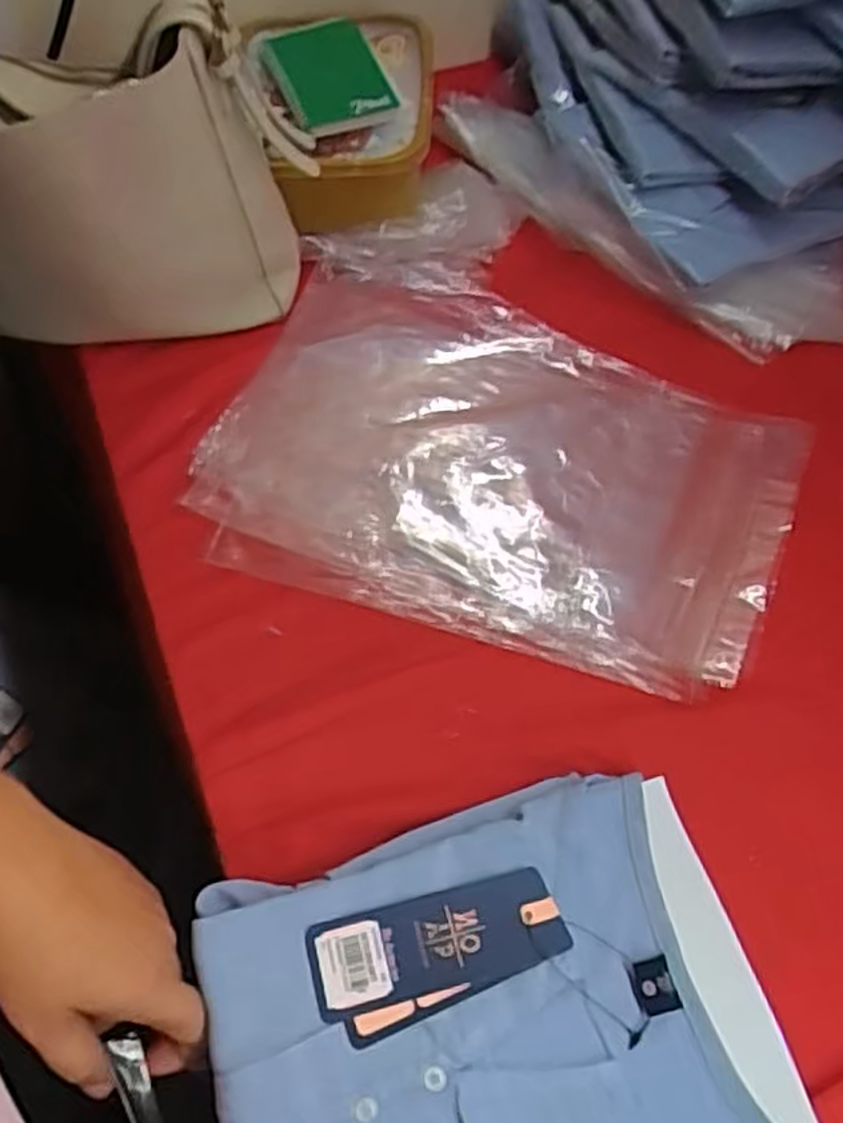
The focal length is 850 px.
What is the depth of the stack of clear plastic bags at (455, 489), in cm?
59.4
